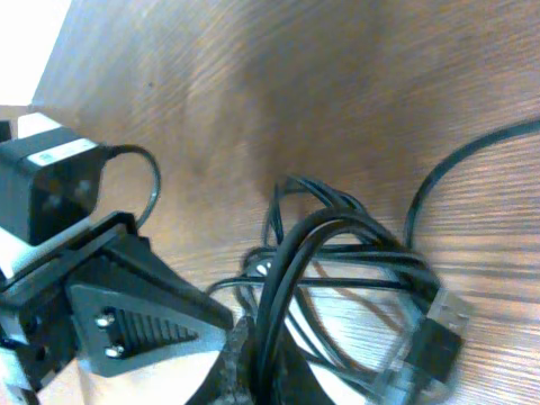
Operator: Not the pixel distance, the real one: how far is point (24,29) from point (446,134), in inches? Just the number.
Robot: 28.1
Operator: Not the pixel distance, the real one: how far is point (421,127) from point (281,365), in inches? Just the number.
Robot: 5.5
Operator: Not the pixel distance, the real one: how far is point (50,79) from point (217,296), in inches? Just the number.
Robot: 24.9
